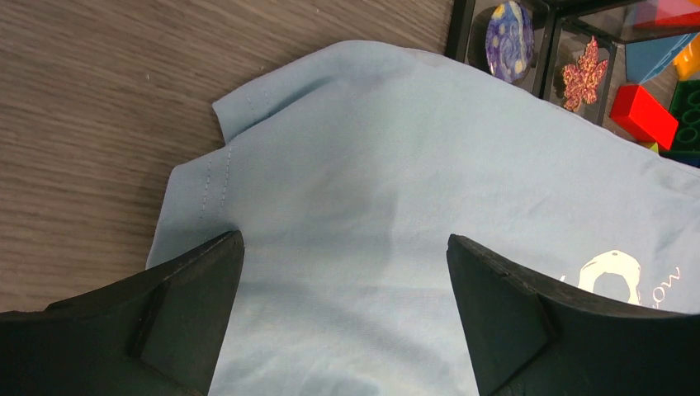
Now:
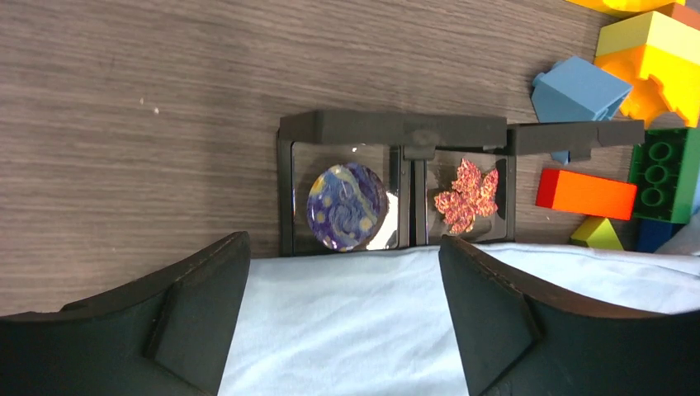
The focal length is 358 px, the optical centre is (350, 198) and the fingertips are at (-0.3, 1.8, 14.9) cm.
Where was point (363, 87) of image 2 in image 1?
out of view
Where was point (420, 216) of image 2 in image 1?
[548, 81]
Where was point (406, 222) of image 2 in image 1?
[539, 81]
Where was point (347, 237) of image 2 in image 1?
[506, 71]
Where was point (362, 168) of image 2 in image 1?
[527, 13]
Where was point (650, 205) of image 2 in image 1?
[683, 142]
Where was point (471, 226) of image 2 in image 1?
[577, 108]
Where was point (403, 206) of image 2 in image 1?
[540, 67]
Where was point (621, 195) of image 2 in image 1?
[669, 126]
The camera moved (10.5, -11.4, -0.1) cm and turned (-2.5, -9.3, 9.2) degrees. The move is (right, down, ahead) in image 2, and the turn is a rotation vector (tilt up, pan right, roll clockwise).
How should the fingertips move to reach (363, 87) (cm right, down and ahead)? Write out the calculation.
Same point in image 1: out of view, so can't triangulate
Depth by eye ≈ 18.5 cm
Right of the camera = (x − centre x) × depth / focal length = (363 − 350) × 18.5 / 358 = 0.7 cm
Down from the camera = (y − centre y) × depth / focal length = (87 − 198) × 18.5 / 358 = -5.7 cm
From the fingertips = (right, down, depth) − fingertips = (0.7, -5.7, 18.5) − (-0.3, 1.8, 14.9) = (1.0, -7.5, 3.6) cm
Would closing now pinch that exact spot? no
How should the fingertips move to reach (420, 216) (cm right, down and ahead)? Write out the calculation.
Same point in image 1: (548, 81)
Lens distortion: small
Without the rotation = (548, 81) rotated by (2.5, 9.3, -9.2) degrees = (610, 10)
Parallax in y = 10 − 216 = -206 px
Pixels from centre = 10 − 198 = -188 px
Depth = (focal length × move down − pixels from centre × move ahead) / parallax = (358 × (-11.4) − (-188) × (-0.1)) / (-206) = (-4081.2 − 18.8) / (-206) = -4100 / (-206) = 19.9 cm
Right of the camera = (x − centre x) × depth / focal length = (420 − 350) × 19.9 / 358 = 3.9 cm
Down from the camera = (y − centre y) × depth / focal length = (216 − 198) × 19.9 / 358 = 1.0 cm
From the fingertips = (right, down, depth) − fingertips = (3.9, 1.0, 19.9) − (-0.3, 1.8, 14.9) = (4.2, -0.8, 5.0) cm
Would closing now pinch that exact spot? no
